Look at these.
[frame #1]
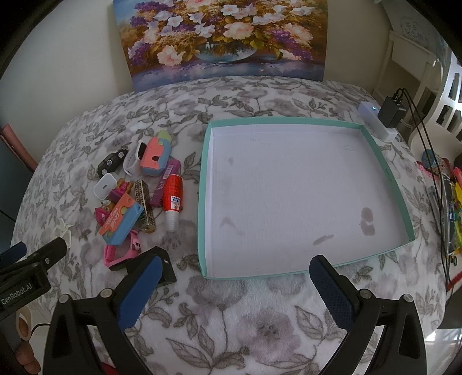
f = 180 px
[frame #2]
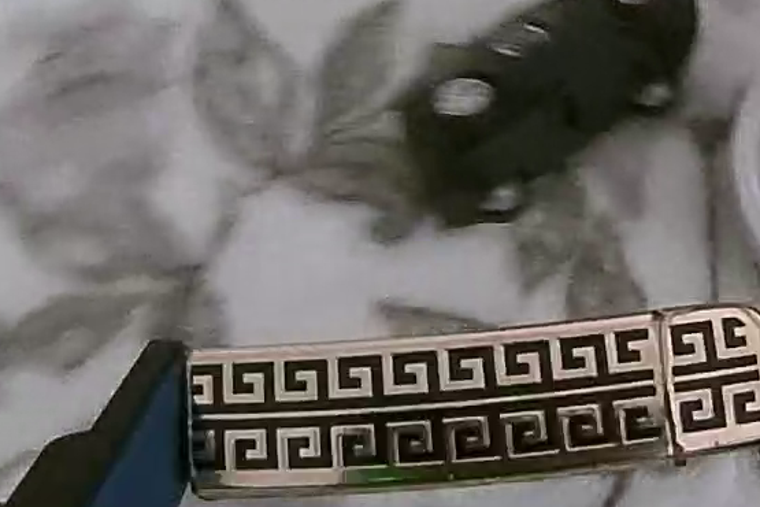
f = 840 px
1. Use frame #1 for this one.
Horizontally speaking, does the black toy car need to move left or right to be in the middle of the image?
right
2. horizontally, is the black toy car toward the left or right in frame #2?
right
